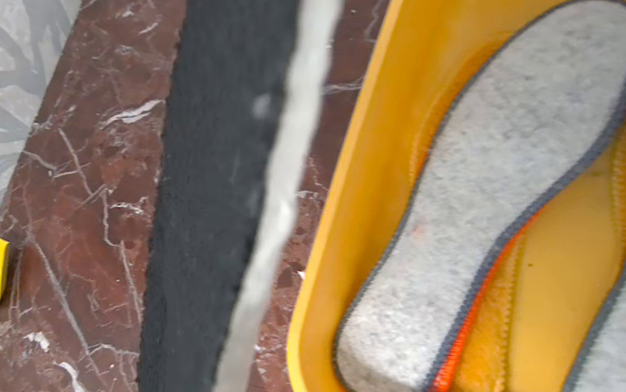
measured depth of the surface at (51,374):
44 centimeters
nearest pick (the surface at (138,86), the surface at (488,279)):
the surface at (488,279)
the surface at (482,319) depth value:
29 centimeters
the surface at (609,233) or the surface at (487,11) in front:
the surface at (609,233)
the surface at (412,327) z-depth:
29 centimeters
